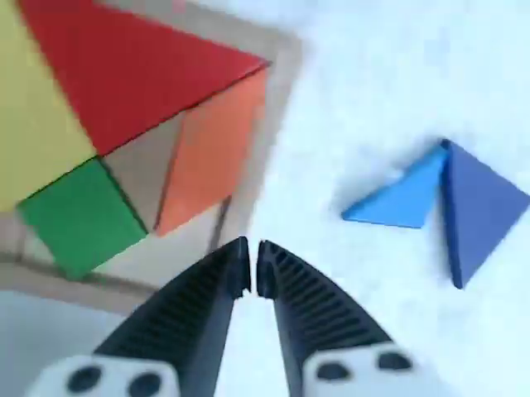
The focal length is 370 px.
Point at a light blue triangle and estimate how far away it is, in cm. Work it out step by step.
Location: (397, 203)
Edge pixels: (396, 180), (424, 220)
Size in pixels = √((424 - 396)² + (220 - 180)²) = 49 px
Real size ≈ 2.0 cm
Depth = focal length × real size / size in pixels = 370 × 2.0 / 49 = 15.1 cm
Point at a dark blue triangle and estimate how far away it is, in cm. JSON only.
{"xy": [480, 211], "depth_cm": 14.9}
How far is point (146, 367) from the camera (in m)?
0.074
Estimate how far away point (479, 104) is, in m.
0.146
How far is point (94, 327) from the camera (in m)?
0.161
